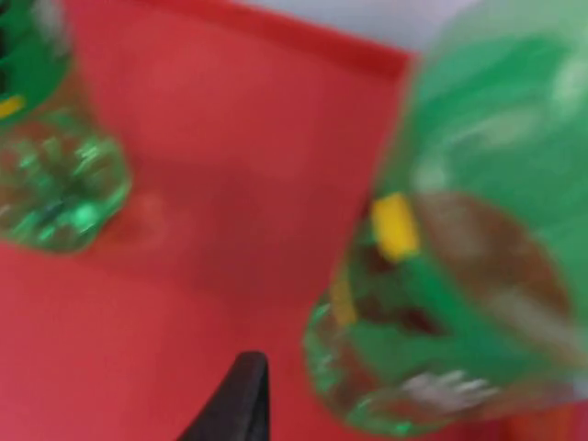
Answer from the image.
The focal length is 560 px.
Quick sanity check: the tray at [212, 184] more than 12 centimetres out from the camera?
yes

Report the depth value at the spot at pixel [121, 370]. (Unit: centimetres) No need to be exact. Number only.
22

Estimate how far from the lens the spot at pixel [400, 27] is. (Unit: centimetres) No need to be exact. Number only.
29

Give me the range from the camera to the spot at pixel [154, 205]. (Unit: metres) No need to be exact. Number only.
0.25

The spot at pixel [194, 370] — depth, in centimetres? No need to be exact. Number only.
23

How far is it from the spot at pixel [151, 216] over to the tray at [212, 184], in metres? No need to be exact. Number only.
0.03

